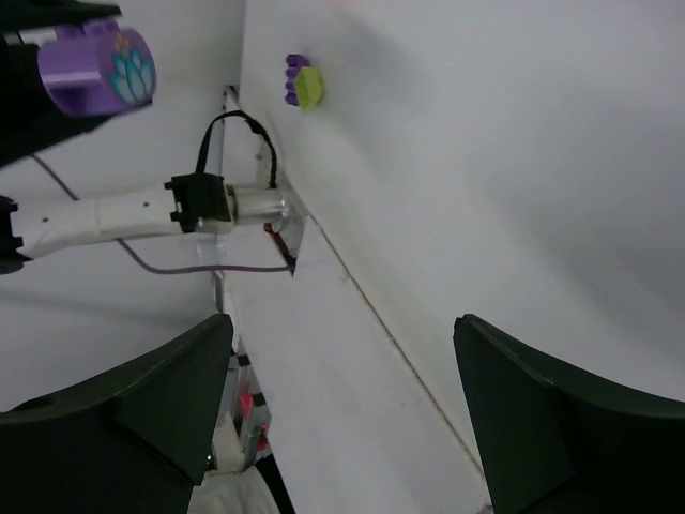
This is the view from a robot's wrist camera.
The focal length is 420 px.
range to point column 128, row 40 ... 22.4 cm.
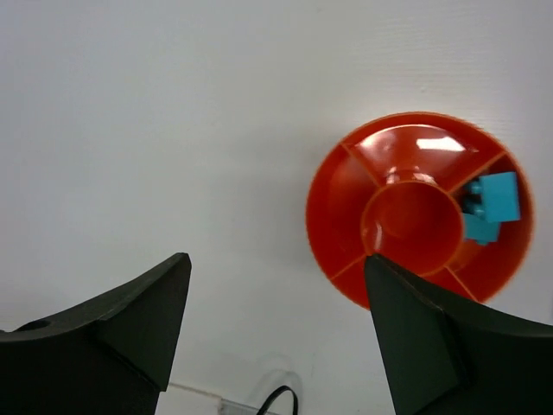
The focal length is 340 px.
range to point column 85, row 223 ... 45.6 cm.
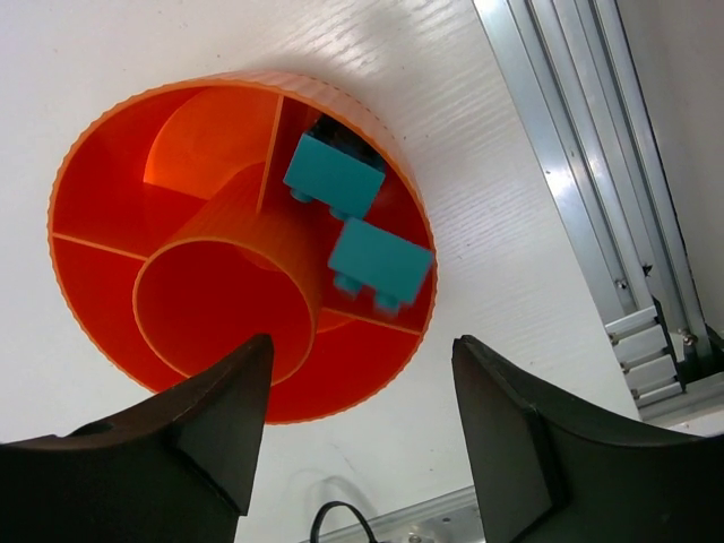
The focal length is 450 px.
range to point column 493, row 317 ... 28.6 cm.
